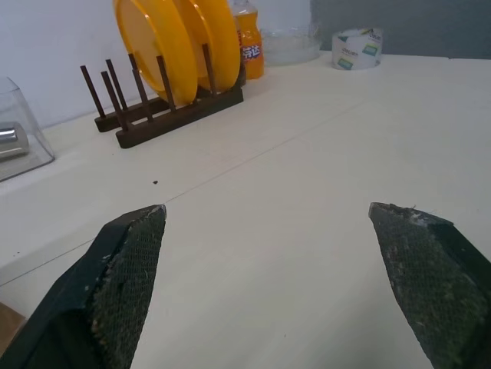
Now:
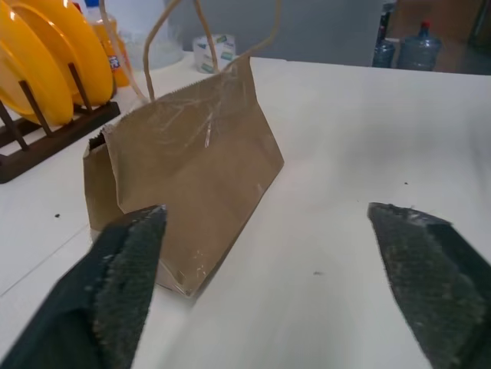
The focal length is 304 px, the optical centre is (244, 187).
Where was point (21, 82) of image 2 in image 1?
[158, 57]
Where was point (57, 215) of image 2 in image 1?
[155, 182]
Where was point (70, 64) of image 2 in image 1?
[204, 46]
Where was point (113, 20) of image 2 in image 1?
[254, 11]
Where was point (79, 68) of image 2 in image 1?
[211, 51]
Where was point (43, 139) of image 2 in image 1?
[167, 114]
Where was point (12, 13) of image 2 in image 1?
out of view
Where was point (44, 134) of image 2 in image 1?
[169, 110]
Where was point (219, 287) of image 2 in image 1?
[307, 305]
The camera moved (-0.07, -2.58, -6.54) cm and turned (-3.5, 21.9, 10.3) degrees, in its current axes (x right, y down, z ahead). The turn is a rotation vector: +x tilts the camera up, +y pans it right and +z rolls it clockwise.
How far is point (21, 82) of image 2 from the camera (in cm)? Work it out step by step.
Match in image 1: (158, 57)
Lens distortion: small
Corrected for the turn = (158, 57) rotated by (3.5, -21.9, -10.3) degrees = (-29, 34)
Disparity in x = -29 - 21 = -50 px
Pixels from centre = -29 - 244 = -273 px
Depth = (focal length * move right - pixels from centre * move ahead) / disparity = (304 * (-0.07) - (-273) * (-6.54)) / (-50) = (-21.28 - 1785.42) / (-50) = -1806.7 / (-50) = 36.1 cm
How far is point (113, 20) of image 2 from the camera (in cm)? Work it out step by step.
Match in image 1: (254, 11)
Lens distortion: small
Corrected for the turn = (254, 11) rotated by (3.5, -21.9, -10.3) degrees = (93, -19)
Disparity in y = -19 - 20 = -39 px
Pixels from centre = -19 - 187 = -206 px
Depth = (focal length * move down - pixels from centre * move ahead) / disparity = (304 * (-2.58) - (-206) * (-6.54)) / (-39) = (-784.32 - 1347.24) / (-39) = -2131.56 / (-39) = 54.7 cm
